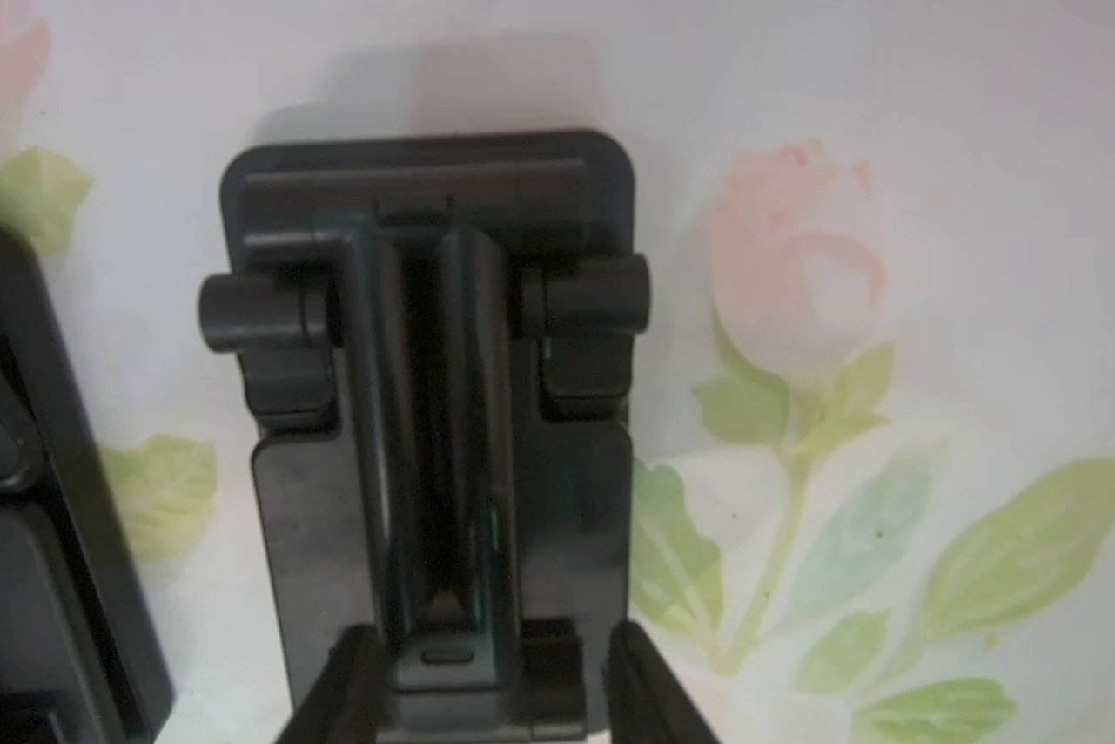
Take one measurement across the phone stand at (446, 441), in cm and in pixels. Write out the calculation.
Actual span ≈ 6.9 cm
Edges: (254, 451), (628, 432)
Apparent span = √((628 − 254)² + (451 − 432)²) = 374 px
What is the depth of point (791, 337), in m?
0.118
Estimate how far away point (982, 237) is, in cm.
11.3
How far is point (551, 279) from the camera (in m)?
0.096
